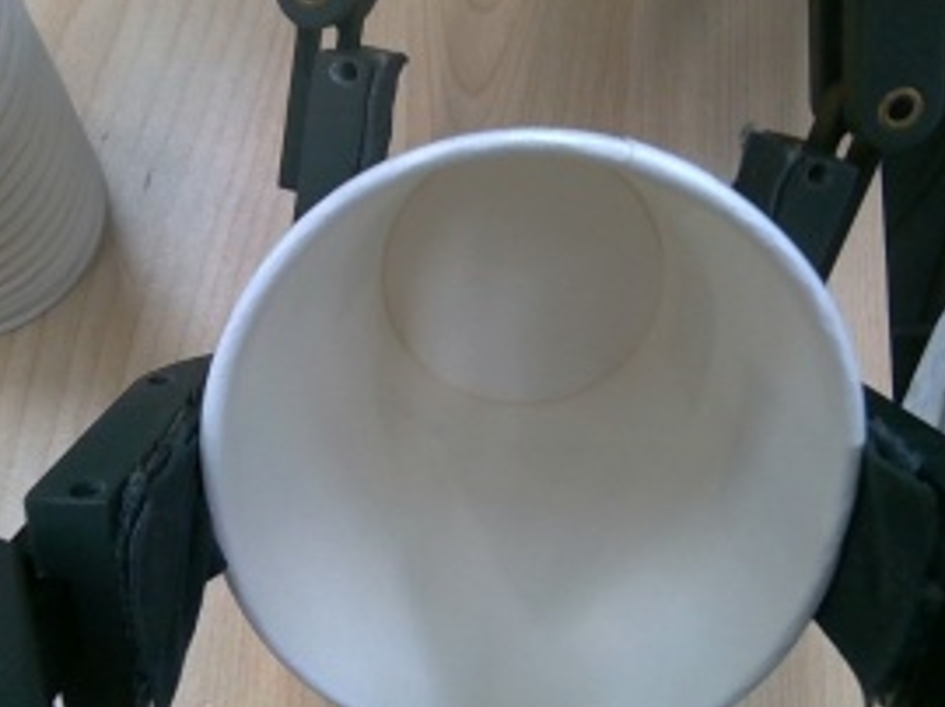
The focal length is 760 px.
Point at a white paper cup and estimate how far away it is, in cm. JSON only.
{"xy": [537, 397], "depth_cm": 15.7}
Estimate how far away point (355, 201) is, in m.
0.072
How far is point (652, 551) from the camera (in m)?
0.103
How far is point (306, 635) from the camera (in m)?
0.089
